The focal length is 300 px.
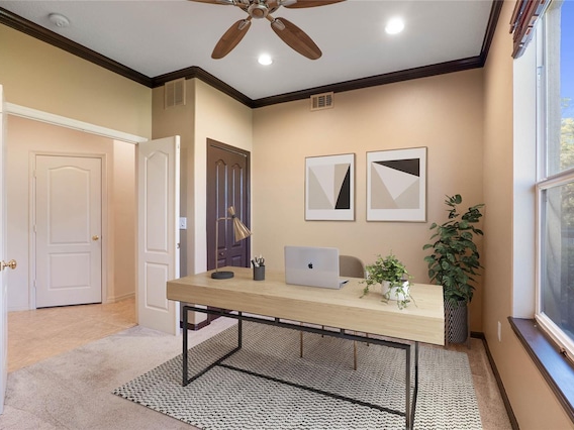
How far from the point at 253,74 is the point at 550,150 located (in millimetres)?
2919

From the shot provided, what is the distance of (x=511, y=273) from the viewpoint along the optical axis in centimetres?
178

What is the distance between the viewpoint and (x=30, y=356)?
279 centimetres

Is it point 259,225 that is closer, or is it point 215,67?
point 215,67

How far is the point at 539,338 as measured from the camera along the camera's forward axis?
149cm

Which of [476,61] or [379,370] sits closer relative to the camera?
[379,370]

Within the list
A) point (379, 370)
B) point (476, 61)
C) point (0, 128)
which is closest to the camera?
point (0, 128)

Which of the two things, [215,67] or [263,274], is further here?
[215,67]

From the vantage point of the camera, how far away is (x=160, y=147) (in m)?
3.35

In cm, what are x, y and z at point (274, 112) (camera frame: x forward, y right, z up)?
(418, -17, 142)

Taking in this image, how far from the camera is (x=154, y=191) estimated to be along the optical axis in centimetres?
340

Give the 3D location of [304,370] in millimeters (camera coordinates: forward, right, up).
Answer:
(2477, 148, -1289)

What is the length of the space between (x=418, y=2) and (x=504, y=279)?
2.12 m

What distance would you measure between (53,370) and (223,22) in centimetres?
321

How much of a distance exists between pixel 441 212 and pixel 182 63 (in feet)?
10.5

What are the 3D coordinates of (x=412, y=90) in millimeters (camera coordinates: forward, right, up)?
(3345, 1418, 1403)

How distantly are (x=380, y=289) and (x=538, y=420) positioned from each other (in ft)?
3.05

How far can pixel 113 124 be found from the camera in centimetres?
325

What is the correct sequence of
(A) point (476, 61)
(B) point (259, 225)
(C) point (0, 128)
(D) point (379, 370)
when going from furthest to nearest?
(B) point (259, 225) → (A) point (476, 61) → (D) point (379, 370) → (C) point (0, 128)

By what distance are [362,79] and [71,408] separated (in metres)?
4.00

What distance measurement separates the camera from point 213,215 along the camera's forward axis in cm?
368

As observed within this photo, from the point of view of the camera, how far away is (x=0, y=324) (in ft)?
6.46

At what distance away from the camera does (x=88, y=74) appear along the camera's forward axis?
3.02 metres
